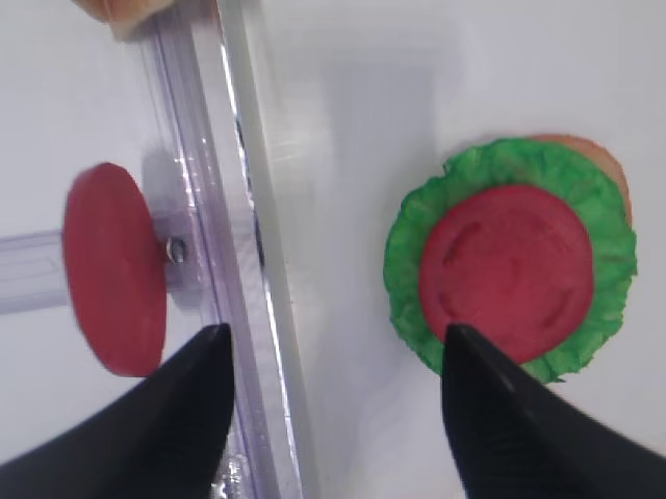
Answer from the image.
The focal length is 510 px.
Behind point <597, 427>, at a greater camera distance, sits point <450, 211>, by 14.4 centimeters.
